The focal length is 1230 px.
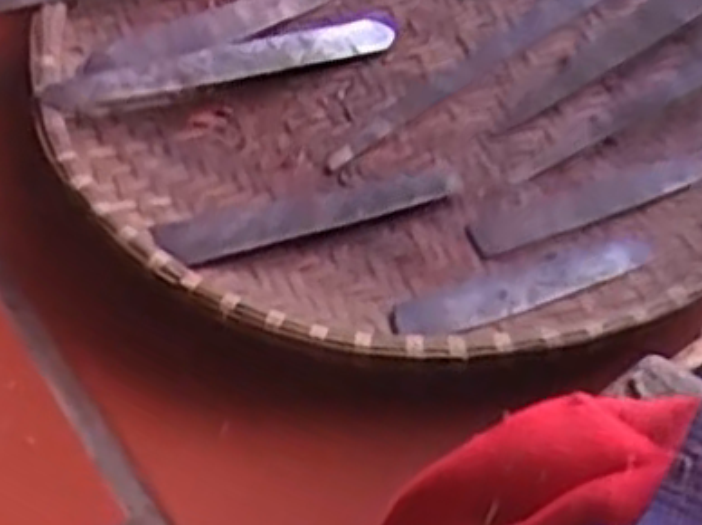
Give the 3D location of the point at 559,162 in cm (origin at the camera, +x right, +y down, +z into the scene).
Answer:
(8.8, -4.3, 51.7)

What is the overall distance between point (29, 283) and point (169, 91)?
10.2cm

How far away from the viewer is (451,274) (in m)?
0.492

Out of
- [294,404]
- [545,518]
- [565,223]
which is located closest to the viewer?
[545,518]

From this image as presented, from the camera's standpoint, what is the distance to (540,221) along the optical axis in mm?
503

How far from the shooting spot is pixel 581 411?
0.305 meters

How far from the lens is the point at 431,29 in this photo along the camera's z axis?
21.90 inches

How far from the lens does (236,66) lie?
0.532m

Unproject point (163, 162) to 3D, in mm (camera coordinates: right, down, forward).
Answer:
(-79, -43, 518)

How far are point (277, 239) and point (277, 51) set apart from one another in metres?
0.097

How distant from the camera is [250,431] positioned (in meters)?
0.456

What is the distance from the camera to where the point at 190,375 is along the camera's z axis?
456mm

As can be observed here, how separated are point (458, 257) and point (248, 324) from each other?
95 millimetres

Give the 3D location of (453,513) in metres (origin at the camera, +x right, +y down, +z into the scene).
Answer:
(0.026, 0.063, 0.311)

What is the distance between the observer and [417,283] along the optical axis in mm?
491

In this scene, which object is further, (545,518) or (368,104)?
(368,104)

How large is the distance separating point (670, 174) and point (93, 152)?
24.3 cm

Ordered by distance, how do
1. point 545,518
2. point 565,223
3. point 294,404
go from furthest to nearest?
1. point 565,223
2. point 294,404
3. point 545,518

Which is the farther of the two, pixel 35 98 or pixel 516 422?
pixel 35 98

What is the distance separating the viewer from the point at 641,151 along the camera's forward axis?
0.522 m

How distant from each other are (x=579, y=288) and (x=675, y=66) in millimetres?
121

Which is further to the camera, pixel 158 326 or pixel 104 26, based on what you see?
pixel 104 26

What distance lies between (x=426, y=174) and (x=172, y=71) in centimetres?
11.7
